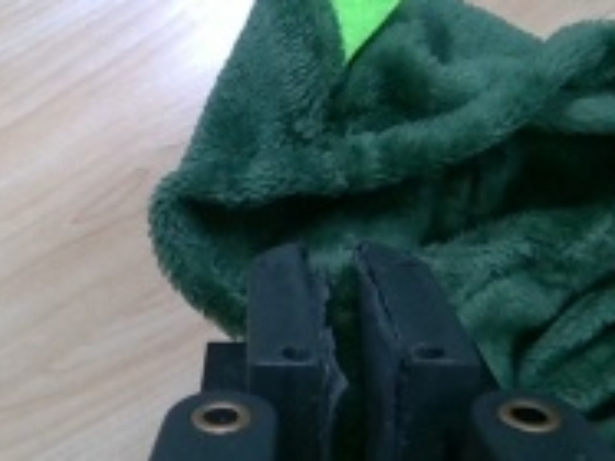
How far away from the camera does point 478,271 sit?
0.412 ft

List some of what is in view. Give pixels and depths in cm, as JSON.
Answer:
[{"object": "fleece", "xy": [547, 228], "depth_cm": 13.6}]

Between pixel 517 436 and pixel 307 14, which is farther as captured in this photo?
pixel 307 14

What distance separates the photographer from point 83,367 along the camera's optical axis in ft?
0.767

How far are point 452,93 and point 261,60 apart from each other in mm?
33

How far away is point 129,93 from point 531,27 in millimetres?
182

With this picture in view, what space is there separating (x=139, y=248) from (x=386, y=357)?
0.192 metres

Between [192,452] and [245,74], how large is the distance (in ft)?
0.257

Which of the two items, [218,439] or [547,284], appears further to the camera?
[547,284]

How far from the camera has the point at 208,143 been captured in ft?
0.384

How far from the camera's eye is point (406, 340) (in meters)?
0.082

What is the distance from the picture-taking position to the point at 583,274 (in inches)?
4.98

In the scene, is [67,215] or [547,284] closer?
[547,284]

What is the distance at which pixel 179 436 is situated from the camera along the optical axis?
2.67 inches

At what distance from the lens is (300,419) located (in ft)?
0.258

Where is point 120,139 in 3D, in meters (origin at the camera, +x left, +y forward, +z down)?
(0.078, 0.295, -0.037)

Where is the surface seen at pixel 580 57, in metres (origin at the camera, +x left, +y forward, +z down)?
(-0.047, 0.129, -0.030)

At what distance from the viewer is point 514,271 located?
128mm
